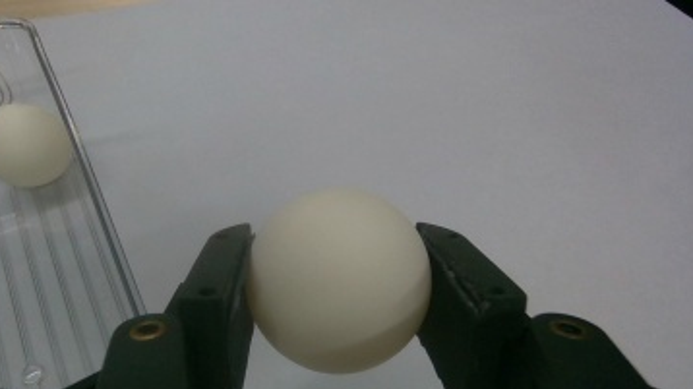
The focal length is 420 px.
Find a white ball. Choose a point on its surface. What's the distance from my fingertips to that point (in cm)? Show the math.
Where the fingertips would meet: pixel (330, 256), depth ≈ 11.2 cm
White ball: pixel (22, 140), depth ≈ 19.0 cm
Ahead = object depth - fingertip depth = 19.0 - 11.2 = 7.8 cm
Right of the fingertips ≈ -13.3 cm
Down from the fingertips ≈ -4.8 cm
Total distance = √(ahead² + right² + down²) = √(7.8² + (-13.3)² + (-4.8)²) = 16.1 cm
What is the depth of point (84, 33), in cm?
28.1
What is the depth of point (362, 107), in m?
0.28
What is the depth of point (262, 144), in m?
0.25
